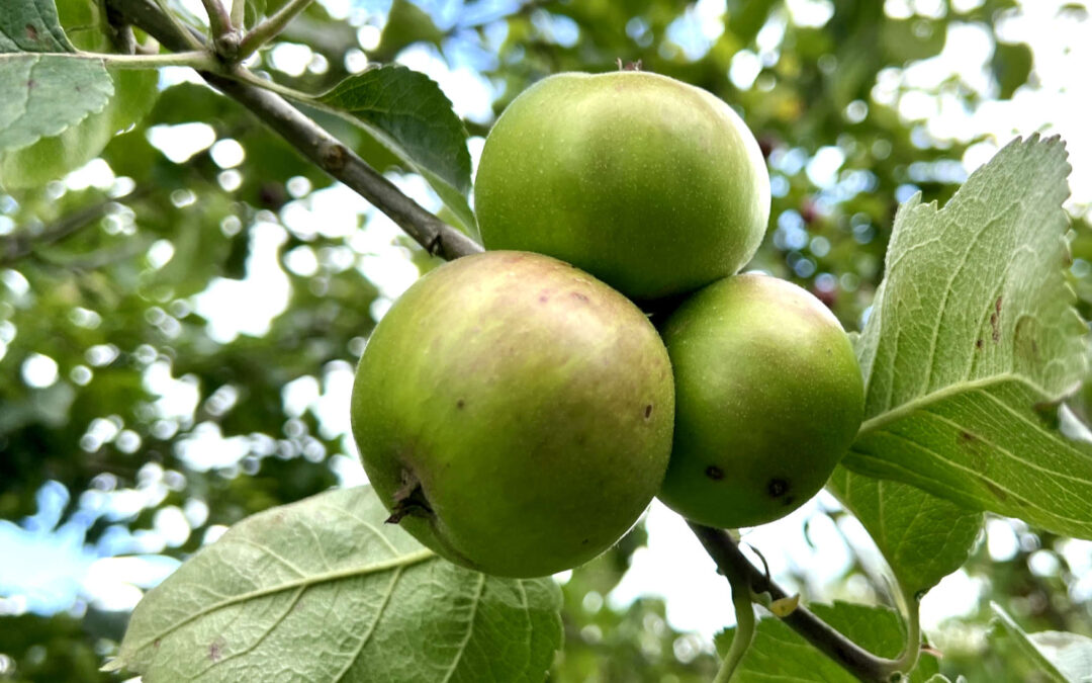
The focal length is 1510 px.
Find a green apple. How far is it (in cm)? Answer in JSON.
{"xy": [514, 413], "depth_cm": 26.6}
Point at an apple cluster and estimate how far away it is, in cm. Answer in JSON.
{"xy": [578, 355], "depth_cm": 27.2}
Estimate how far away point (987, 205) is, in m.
0.298
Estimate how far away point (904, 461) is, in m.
0.321
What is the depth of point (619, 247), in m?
0.298
